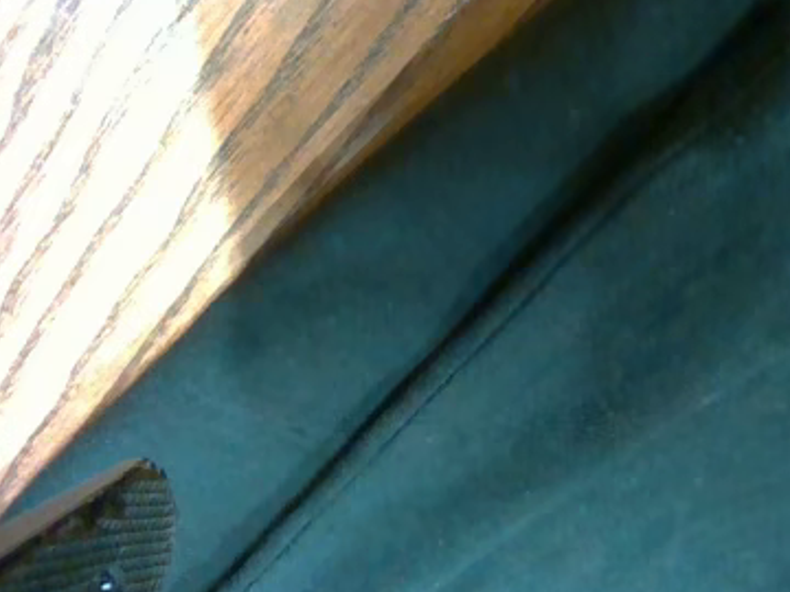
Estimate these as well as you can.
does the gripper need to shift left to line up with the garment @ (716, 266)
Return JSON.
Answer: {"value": false}
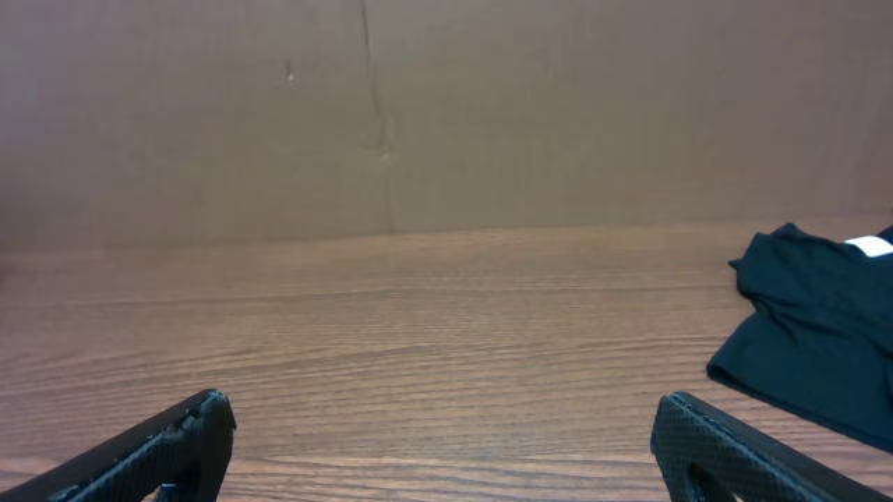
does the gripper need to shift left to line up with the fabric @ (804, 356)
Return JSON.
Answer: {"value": false}
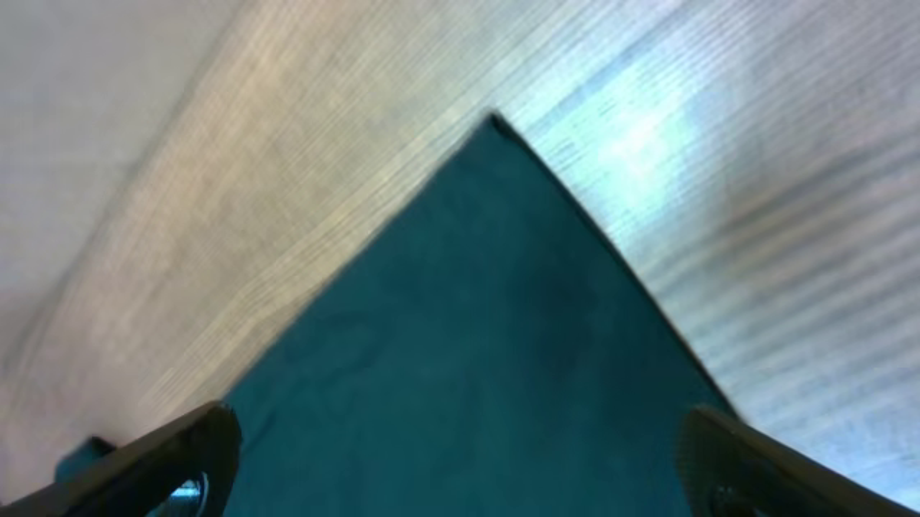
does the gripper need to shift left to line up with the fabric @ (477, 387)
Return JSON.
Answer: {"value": false}
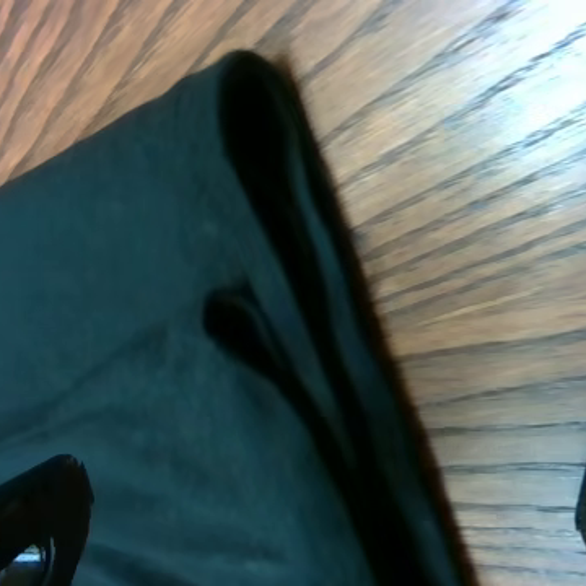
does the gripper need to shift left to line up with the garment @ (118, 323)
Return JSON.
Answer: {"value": true}
